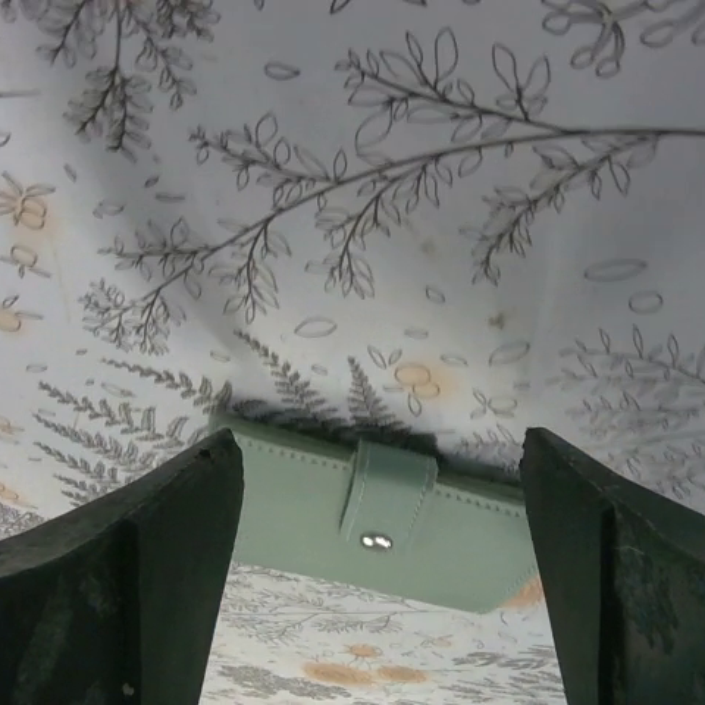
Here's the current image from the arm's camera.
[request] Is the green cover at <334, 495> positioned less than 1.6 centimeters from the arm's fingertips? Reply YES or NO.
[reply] NO.
